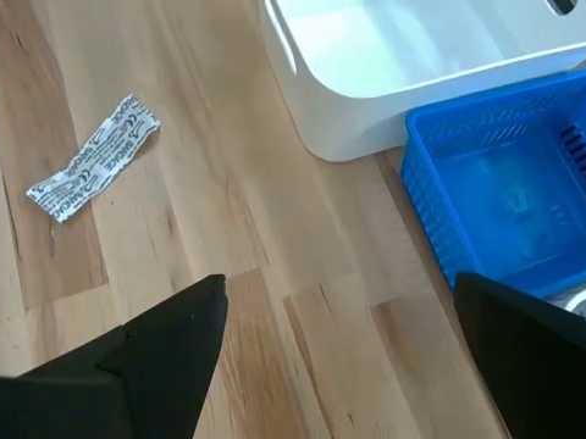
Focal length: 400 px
[request] Which of these two is further from the camera: the spot at pixel (584, 399), the spot at pixel (203, 132)?
A: the spot at pixel (203, 132)
B: the spot at pixel (584, 399)
[reply] A
[request] Quick one: depth of the blue bin near (535, 194)?
A: 141 millimetres
B: 262 millimetres
[reply] B
[request] Could you tell me how far apart the spot at pixel (514, 371) and the blue bin near (535, 194) really are?
A: 463 millimetres
B: 957 millimetres
C: 224 millimetres
[reply] C
